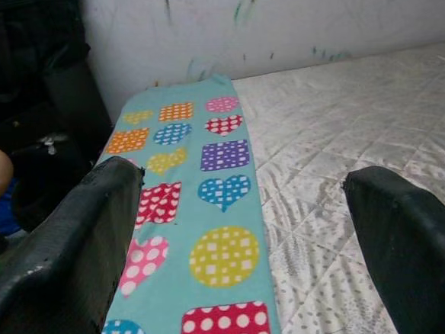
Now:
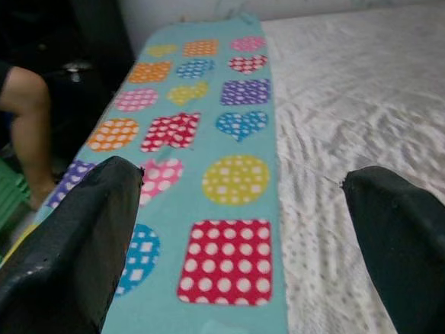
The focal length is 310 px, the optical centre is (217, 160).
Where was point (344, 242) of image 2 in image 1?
[347, 319]
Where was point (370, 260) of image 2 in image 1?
on the gripper
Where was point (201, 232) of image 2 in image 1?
[193, 325]
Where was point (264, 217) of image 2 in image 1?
[258, 298]
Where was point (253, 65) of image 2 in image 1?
[229, 126]
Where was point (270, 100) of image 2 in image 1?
[250, 161]
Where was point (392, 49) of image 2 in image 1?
[359, 100]
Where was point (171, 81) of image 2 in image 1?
[150, 149]
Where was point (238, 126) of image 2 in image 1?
[221, 193]
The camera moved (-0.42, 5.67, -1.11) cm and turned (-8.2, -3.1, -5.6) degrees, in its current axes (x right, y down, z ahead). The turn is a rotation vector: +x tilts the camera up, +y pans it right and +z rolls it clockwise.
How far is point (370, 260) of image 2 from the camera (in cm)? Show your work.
In image 1: it moves with the camera, so can't triangulate
Depth by eye ≈ 8.9 cm
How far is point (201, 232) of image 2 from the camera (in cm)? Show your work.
In image 1: (193, 325)
Lens distortion: small
Corrected for the turn = (193, 325) rotated by (8.2, 3.1, 5.6) degrees = (198, 269)
Parallax in y = 269 - 232 = 37 px
Pixels from centre = 269 - 160 = 109 px
Depth = (focal length · move down - pixels from centre · move ahead) / parallax = (310 · 5.67 - 109 · (-1.11)) / 37 = (1757.7 - (-120.99)) / 37 = 1878.69 / 37 = 50.8 cm
